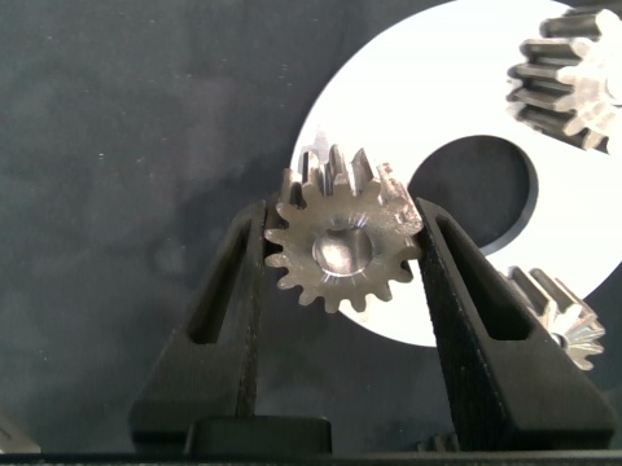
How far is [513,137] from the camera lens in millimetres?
150

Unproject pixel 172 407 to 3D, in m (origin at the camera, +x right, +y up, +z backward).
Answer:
(-0.022, -0.027, -0.065)

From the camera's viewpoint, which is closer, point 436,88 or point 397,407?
point 436,88

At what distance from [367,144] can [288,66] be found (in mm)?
39

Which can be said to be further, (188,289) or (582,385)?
(188,289)

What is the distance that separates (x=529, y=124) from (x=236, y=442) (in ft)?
0.456

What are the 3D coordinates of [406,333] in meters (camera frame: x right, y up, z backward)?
(0.042, -0.044, -0.187)

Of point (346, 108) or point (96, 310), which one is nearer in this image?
point (346, 108)

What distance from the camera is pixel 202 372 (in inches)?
2.74

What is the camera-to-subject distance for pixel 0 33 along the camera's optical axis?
142 millimetres

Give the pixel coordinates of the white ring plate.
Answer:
[553,259]

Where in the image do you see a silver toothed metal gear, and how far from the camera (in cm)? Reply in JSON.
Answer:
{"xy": [342, 246], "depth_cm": 11.1}

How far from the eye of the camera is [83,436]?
22.2 cm

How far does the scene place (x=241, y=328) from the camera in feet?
0.255

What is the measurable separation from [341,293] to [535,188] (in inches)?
3.75

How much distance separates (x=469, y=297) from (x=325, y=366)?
0.129 meters

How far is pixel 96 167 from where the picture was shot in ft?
0.529

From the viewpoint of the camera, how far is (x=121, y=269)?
0.180 meters

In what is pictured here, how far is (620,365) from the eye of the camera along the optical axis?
0.201m
